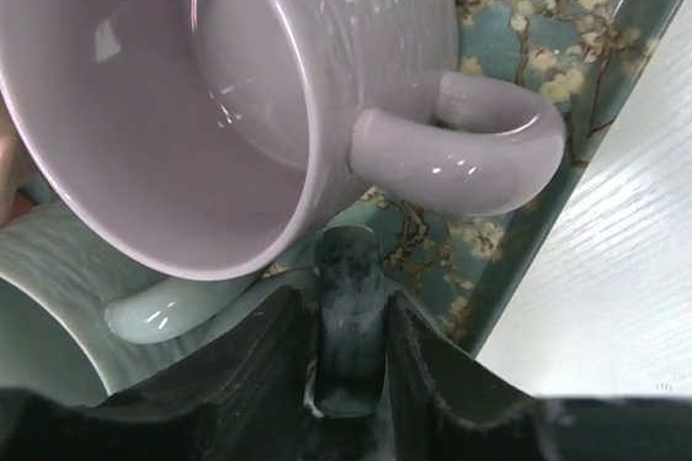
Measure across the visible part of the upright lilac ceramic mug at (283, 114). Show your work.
Actual size ≈ 13.7 cm
Edge pixels: (10, 114), (558, 114)
Apparent size = 558 - 10 = 548 px
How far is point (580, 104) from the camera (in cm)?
15.8
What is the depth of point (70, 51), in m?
0.139
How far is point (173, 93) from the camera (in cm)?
17.7
